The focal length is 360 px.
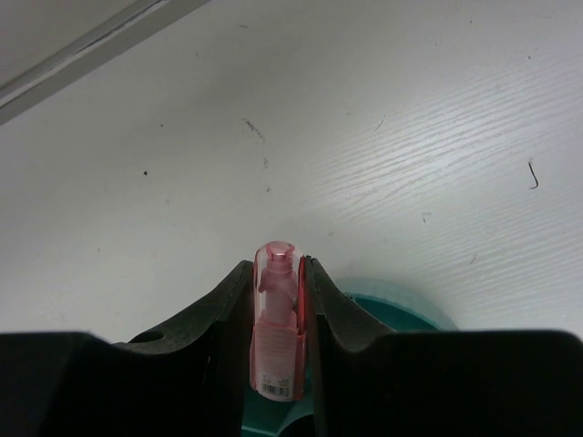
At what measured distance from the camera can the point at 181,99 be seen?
0.306 meters

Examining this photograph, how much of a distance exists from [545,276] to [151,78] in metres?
0.339

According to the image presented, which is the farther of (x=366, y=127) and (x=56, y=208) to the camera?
(x=56, y=208)

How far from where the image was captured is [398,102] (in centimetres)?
25.5

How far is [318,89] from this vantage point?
0.271m

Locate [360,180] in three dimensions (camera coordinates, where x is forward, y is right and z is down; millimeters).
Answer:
(261, 48, -29)

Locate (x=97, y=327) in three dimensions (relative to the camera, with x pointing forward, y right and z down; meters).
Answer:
(0.328, -0.179, 0.098)

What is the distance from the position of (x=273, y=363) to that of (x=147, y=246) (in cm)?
19.9

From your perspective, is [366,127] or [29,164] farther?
[29,164]

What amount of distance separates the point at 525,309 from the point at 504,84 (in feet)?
0.484

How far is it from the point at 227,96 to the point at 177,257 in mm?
140

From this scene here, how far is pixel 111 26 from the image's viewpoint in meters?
0.335

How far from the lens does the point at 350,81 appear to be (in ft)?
0.868

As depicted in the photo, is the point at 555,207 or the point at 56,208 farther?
the point at 56,208

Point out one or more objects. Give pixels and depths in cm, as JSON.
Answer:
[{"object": "translucent pink marker", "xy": [278, 319], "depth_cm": 15.0}]

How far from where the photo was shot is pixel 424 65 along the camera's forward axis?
0.819 feet

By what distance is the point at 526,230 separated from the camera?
230mm

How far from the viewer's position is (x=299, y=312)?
0.150 m
